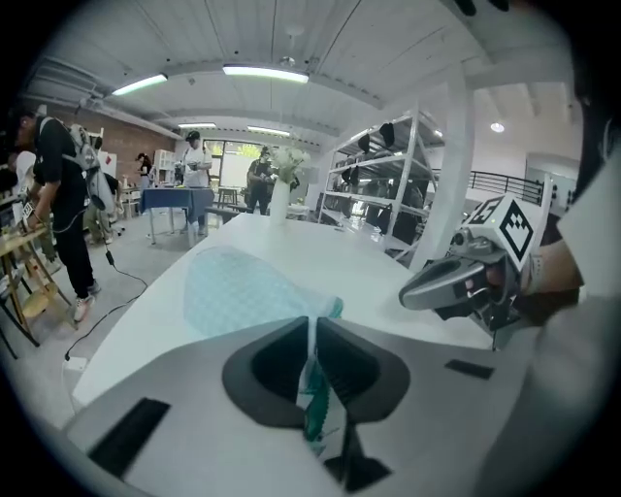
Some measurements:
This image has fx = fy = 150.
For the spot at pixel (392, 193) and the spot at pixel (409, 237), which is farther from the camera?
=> spot at pixel (409, 237)
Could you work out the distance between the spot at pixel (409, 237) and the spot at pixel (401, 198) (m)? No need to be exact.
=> 0.9
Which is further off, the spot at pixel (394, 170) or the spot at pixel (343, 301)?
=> spot at pixel (394, 170)
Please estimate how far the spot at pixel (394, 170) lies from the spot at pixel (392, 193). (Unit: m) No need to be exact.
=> 0.4
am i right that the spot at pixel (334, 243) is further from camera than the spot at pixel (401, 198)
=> no
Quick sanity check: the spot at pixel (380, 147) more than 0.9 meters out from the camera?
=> yes
